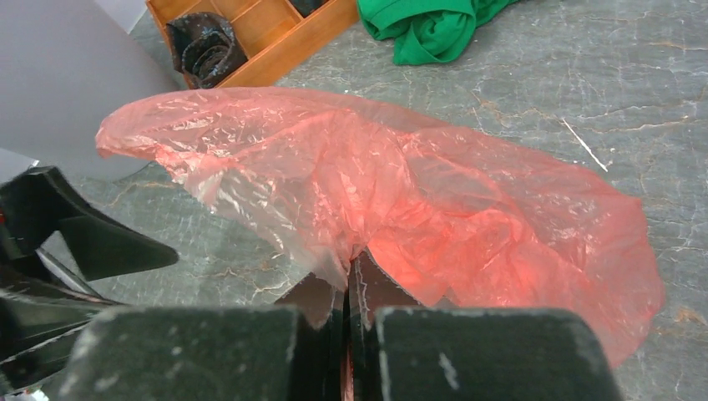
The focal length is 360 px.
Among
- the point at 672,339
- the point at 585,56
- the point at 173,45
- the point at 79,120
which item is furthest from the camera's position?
the point at 173,45

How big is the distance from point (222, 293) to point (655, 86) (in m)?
0.50

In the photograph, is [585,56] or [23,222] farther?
[585,56]

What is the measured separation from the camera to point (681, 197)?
313mm

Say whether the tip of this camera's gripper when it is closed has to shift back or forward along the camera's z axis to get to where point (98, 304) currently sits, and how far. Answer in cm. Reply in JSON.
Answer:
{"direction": "forward", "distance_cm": 7.0}

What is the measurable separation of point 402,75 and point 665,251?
1.028 ft

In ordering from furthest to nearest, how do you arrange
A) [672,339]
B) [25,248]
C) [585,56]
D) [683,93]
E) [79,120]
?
[79,120] → [585,56] → [683,93] → [672,339] → [25,248]

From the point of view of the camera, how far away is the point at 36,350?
21.1cm

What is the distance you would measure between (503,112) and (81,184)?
593 mm

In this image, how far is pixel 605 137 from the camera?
0.35 m

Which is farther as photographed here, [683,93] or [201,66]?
[201,66]

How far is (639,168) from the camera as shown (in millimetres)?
330

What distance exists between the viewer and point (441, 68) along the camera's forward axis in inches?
16.75

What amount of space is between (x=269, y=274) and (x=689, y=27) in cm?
50.1

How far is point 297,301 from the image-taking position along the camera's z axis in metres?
0.08

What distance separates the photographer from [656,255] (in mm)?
304

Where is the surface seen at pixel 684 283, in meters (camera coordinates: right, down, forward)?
(0.271, 0.067, 0.293)

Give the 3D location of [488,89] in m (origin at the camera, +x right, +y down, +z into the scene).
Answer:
(0.152, -0.124, 0.399)

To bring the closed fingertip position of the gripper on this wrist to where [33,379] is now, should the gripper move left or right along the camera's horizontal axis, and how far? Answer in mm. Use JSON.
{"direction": "left", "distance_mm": 186}

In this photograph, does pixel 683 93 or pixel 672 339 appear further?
pixel 683 93

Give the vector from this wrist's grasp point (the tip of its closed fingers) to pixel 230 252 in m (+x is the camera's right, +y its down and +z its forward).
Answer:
(-0.142, 0.043, 0.275)

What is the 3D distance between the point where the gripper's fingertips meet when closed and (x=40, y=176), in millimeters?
262

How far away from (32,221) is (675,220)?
512 millimetres

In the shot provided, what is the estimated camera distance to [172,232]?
458 millimetres

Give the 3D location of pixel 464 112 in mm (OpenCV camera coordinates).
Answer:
(124, -99, 398)

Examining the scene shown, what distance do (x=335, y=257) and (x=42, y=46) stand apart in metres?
0.42

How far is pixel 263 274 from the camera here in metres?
0.40
